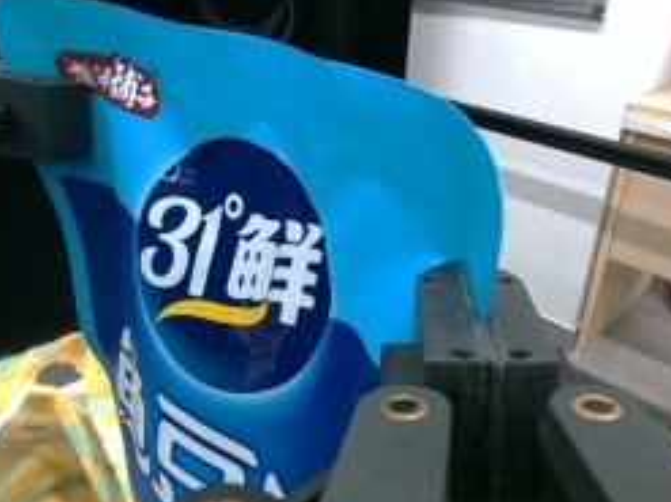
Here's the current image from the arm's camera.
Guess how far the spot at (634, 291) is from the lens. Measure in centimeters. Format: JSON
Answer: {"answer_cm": 183.3}
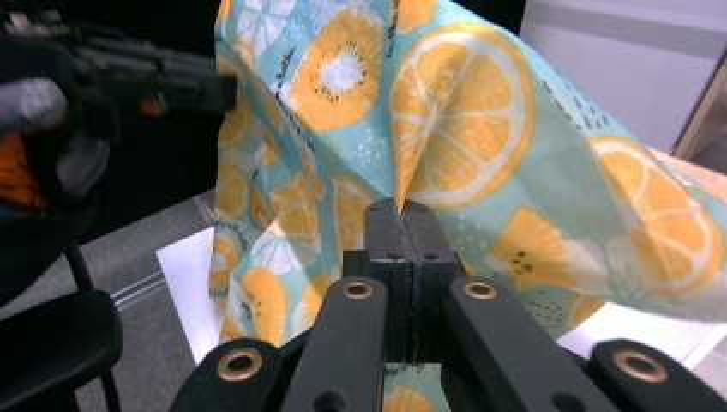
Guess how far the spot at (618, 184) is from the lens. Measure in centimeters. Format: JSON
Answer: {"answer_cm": 9.7}
